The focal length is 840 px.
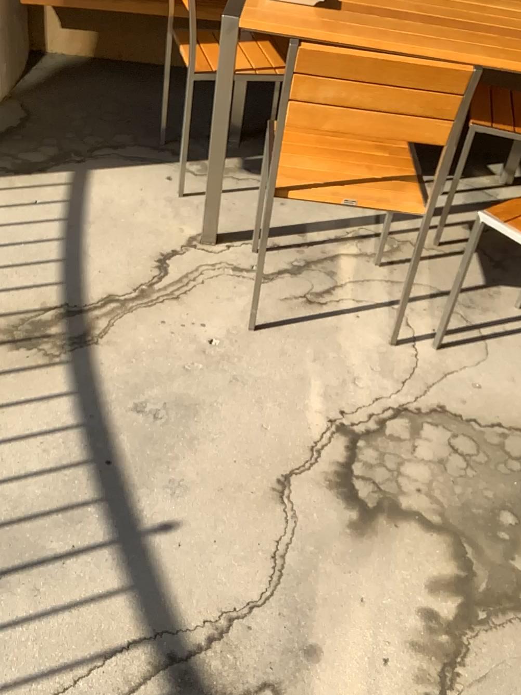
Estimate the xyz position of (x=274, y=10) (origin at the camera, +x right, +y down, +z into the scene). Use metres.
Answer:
(0.04, -1.00, 2.50)

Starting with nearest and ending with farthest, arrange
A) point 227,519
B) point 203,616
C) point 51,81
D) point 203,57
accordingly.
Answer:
1. point 203,616
2. point 227,519
3. point 203,57
4. point 51,81

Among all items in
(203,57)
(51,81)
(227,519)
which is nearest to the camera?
(227,519)

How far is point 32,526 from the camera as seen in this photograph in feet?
5.96

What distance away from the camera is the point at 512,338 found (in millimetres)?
2632

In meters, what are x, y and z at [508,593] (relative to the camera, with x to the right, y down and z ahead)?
(0.55, 0.54, 1.84)

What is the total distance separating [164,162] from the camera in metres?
3.29

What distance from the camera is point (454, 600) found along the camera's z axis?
1801 millimetres

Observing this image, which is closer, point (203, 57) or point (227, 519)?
point (227, 519)

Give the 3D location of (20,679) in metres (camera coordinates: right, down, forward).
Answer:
(-0.44, 0.61, 1.53)

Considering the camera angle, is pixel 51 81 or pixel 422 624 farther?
pixel 51 81

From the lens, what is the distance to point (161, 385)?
2235 mm

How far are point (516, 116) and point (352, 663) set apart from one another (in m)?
2.21

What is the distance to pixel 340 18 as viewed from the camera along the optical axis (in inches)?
99.6

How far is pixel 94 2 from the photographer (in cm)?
368

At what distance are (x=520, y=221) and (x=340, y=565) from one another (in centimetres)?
108

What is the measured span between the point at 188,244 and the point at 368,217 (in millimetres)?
738

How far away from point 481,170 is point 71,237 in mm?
1716

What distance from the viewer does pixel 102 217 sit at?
290cm

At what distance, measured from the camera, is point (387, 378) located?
2395 mm

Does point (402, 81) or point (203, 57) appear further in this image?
point (203, 57)

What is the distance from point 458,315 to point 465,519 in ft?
2.90

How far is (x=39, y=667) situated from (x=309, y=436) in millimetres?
889
